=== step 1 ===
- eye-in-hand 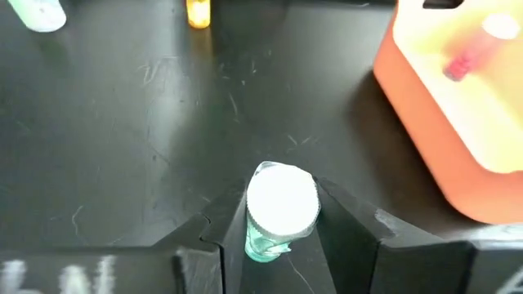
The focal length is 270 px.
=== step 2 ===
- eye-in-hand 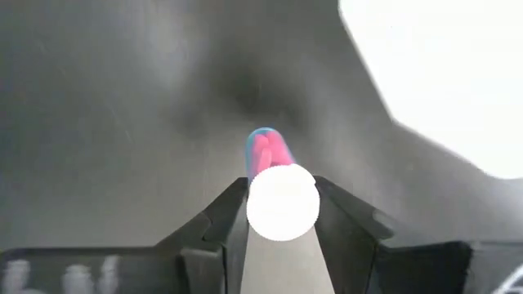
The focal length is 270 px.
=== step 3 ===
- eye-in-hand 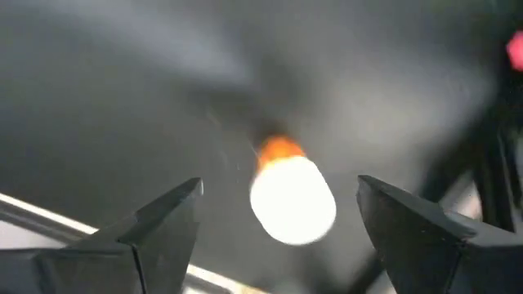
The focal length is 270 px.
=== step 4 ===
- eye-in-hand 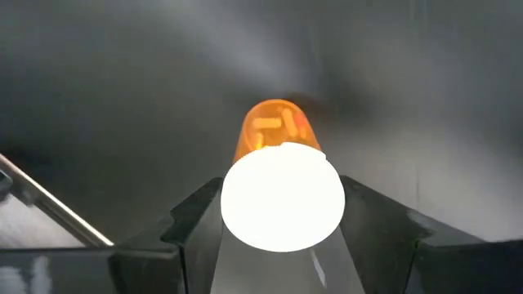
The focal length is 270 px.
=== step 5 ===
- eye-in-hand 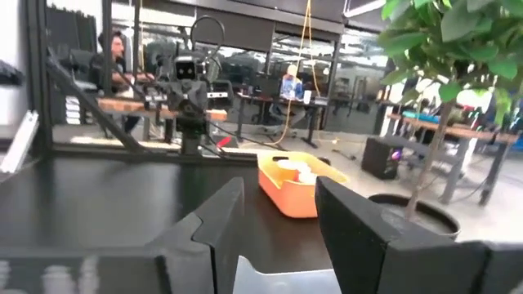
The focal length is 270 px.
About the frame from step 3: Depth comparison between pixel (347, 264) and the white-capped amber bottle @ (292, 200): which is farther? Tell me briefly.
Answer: The more distant is pixel (347, 264).
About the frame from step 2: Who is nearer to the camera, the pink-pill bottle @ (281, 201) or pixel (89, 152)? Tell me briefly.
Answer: The pink-pill bottle @ (281, 201) is nearer the lens.
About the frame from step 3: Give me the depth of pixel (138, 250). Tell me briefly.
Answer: Around 6.0 centimetres.
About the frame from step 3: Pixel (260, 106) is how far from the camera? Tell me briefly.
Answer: Its depth is about 20.7 centimetres.
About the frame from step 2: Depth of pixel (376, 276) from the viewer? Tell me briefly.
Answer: Close to 5.9 centimetres.
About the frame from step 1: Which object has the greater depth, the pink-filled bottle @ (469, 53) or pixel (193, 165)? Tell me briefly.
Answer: Probably the pink-filled bottle @ (469, 53).
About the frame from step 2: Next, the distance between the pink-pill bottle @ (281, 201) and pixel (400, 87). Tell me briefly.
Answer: It comes to 15.5 centimetres.
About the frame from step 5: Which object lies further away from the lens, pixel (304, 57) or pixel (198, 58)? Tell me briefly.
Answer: Probably pixel (304, 57).
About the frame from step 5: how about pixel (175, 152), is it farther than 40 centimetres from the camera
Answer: Yep.
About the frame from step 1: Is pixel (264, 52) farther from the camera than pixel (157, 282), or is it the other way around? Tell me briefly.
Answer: Pixel (264, 52), it's more distant.
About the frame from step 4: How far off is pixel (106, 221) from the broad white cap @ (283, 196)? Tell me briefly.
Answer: I get 23.8 centimetres.
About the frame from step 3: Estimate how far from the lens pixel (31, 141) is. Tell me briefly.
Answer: 22.1 centimetres or so.
